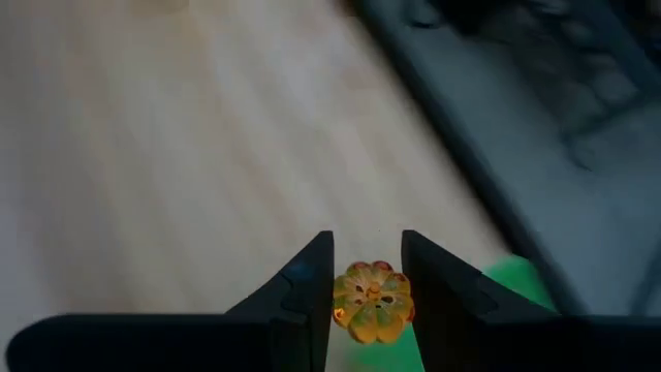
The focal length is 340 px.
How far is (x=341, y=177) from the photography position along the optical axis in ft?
0.77

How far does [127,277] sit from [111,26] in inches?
6.14

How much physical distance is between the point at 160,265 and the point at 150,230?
0.060 feet

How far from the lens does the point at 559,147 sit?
70.34 inches

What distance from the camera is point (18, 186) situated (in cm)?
15.1

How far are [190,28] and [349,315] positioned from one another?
9.08 inches

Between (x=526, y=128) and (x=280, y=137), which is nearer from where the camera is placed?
(x=280, y=137)

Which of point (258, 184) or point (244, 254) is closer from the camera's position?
point (244, 254)

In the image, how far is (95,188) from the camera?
0.17 m

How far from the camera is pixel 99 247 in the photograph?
0.510 ft

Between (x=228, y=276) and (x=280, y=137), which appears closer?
(x=228, y=276)

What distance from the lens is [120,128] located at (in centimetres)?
18.2

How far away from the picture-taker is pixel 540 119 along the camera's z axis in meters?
1.82

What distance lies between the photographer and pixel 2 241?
141mm

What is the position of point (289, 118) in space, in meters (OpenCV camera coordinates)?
(-0.031, -0.049, 0.237)

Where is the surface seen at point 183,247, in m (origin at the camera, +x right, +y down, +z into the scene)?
(-0.077, 0.031, 0.171)

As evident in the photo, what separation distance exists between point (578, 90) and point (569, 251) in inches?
39.88

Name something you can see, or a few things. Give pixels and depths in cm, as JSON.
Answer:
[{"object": "orange pumpkin trinket", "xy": [373, 301], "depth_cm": 8.4}]
